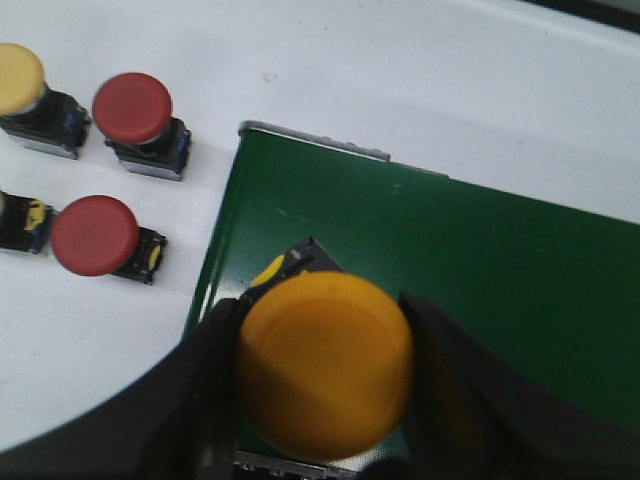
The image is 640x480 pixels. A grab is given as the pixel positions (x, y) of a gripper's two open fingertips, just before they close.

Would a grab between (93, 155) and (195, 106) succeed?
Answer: Yes

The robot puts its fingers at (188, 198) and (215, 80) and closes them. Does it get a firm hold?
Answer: No

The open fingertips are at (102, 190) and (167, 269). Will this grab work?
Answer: Yes

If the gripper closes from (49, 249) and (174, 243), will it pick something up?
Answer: Yes

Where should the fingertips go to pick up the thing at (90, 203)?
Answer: [[75, 297], [147, 196]]

